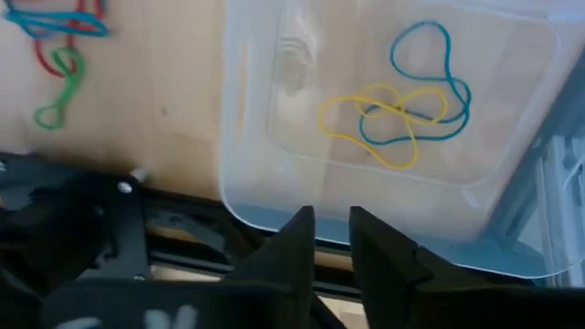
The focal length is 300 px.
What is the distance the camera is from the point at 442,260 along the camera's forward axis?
66 mm

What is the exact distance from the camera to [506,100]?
19.9cm

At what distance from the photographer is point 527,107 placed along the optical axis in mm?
200

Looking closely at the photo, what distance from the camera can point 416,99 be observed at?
20.4cm

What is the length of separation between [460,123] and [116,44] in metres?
0.250

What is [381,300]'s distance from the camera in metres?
0.072

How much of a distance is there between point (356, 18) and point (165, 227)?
215mm

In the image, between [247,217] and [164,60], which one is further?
[247,217]

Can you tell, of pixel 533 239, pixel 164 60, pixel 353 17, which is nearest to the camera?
pixel 353 17

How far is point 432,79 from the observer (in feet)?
0.647

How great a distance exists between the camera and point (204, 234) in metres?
0.243

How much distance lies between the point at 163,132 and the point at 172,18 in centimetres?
8.4

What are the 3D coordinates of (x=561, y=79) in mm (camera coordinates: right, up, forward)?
(173, 57, 191)

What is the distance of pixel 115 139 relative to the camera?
242mm

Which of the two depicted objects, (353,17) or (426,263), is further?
(353,17)

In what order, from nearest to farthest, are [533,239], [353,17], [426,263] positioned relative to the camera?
1. [426,263]
2. [353,17]
3. [533,239]

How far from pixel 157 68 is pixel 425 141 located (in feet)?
0.663

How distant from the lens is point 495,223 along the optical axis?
24.2 cm

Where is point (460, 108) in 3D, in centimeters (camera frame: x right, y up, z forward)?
(11.5, 4.1, 20.4)

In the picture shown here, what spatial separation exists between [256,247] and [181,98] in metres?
0.125

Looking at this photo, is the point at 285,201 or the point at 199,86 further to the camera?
the point at 285,201

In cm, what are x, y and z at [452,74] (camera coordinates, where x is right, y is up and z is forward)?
(10.5, 6.2, 19.5)

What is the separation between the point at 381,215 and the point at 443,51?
0.434ft
